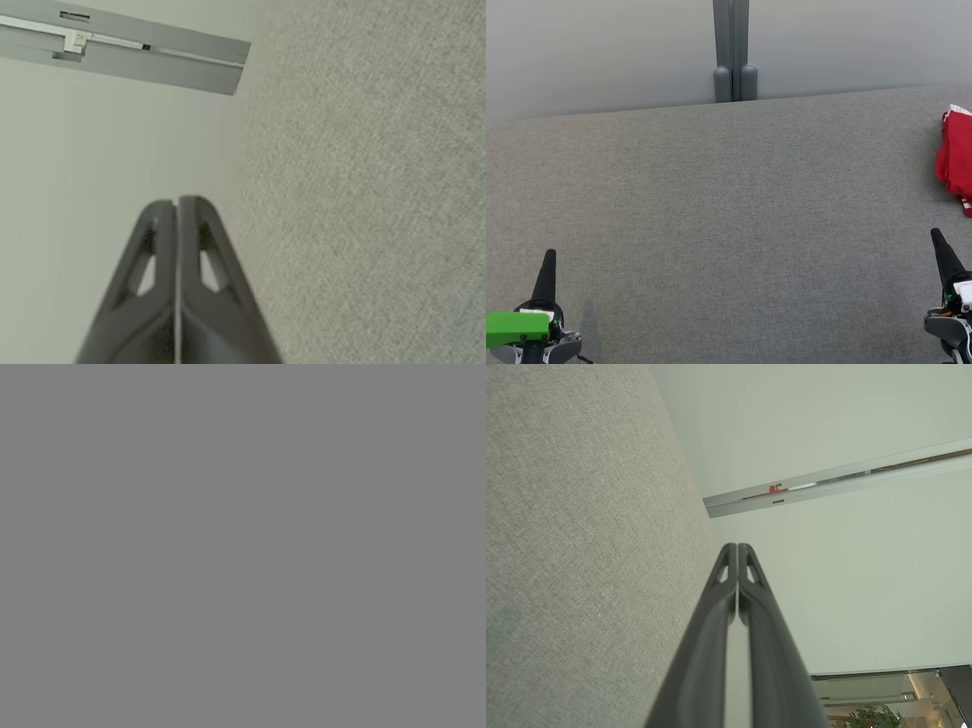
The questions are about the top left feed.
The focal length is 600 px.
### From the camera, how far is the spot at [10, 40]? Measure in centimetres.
69.0

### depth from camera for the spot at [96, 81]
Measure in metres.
0.744

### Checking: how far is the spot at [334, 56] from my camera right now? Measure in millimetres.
295

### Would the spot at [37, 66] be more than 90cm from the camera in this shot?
No

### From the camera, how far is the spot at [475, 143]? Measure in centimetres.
20.3

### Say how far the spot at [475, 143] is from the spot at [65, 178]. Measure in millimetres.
684

